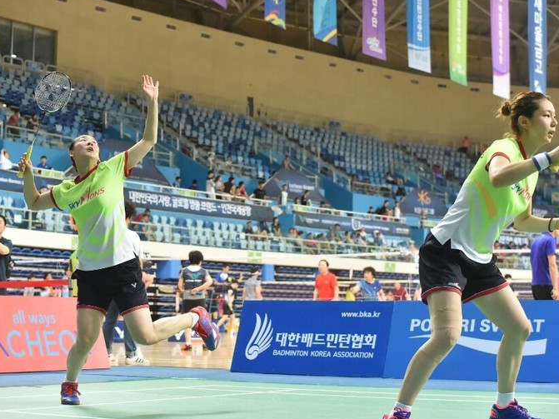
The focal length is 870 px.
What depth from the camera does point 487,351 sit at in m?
9.31

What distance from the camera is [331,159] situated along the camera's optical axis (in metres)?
38.7

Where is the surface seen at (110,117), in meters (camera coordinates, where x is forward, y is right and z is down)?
(31.58, -6.13, -3.35)

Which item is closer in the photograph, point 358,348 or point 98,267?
point 98,267

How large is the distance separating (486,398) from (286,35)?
36401mm

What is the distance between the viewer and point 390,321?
981 cm

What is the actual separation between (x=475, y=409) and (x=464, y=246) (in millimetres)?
2129

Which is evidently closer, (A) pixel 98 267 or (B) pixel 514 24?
(A) pixel 98 267

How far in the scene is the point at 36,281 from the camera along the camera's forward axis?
10474mm

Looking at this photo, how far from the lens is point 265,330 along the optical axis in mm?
10593

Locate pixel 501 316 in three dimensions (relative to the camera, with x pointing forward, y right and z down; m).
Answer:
(4.81, 1.22, 0.59)

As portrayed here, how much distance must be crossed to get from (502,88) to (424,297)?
20031 mm

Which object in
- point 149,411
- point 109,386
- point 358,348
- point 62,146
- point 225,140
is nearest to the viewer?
point 149,411

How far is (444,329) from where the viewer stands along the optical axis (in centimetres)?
455

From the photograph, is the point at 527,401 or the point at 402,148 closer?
the point at 527,401

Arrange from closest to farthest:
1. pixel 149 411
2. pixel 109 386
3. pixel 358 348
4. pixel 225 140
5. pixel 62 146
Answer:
pixel 149 411 → pixel 109 386 → pixel 358 348 → pixel 62 146 → pixel 225 140

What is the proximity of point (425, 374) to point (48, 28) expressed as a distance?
3065cm

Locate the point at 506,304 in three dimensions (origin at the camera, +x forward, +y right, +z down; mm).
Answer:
(4781, 1235, 518)

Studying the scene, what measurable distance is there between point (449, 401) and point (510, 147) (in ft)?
9.66

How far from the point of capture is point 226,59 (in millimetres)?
38404

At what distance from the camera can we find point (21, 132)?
26853 mm

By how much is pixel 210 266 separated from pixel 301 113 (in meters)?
15.8

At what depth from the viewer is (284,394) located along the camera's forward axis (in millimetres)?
7537
